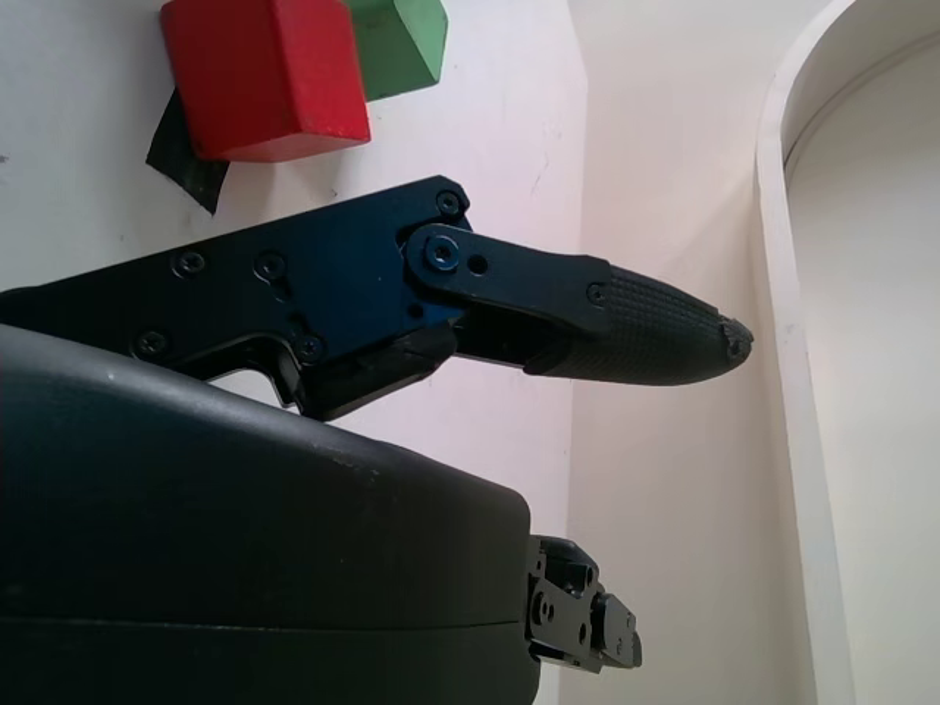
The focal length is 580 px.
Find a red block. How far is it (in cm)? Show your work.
Pixel: (269, 80)
Edge pixels: (177, 89), (357, 59)
Size in the image = sqrt((357 - 177)^2 + (89 - 59)^2) = 182 px
True size ≈ 5.9 cm
Depth = focal length * true size / size in the image = 580 * 5.9 / 182 = 18.8 cm
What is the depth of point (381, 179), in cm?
29.7
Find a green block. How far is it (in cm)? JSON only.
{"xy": [400, 33], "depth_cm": 24.3}
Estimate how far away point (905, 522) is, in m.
0.482
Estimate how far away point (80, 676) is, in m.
0.046
